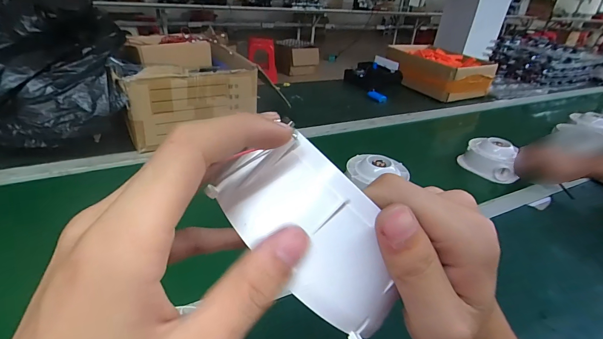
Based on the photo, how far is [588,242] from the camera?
23.85 inches

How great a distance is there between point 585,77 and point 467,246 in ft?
6.141

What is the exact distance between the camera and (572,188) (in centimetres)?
72.1

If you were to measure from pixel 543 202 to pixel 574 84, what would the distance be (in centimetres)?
109.9

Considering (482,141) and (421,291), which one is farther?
(482,141)

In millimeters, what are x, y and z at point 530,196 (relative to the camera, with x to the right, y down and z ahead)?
(511, 60, 725)

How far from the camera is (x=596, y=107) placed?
5.305 feet

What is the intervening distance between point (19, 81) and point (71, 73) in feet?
0.267

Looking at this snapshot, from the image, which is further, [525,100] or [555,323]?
[525,100]

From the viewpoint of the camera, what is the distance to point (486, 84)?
3.954 ft

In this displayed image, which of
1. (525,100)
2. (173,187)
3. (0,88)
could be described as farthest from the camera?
(525,100)

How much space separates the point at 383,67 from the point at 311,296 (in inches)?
51.80

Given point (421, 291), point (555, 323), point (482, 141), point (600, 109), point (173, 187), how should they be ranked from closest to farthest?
point (173, 187) → point (421, 291) → point (555, 323) → point (482, 141) → point (600, 109)

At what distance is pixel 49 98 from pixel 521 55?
5.719 feet

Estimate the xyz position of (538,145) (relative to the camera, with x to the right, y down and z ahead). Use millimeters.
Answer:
(766, -78, 1051)

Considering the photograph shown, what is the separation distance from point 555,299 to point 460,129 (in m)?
0.912

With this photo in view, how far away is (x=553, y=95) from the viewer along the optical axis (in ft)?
4.589

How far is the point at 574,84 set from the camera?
1.435 meters

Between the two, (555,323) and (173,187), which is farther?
(555,323)

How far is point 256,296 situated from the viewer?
115 mm

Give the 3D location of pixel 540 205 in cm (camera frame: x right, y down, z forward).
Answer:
(49.6, 7.5, 67.3)

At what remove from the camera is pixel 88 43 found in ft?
2.265

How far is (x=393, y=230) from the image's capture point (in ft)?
0.424
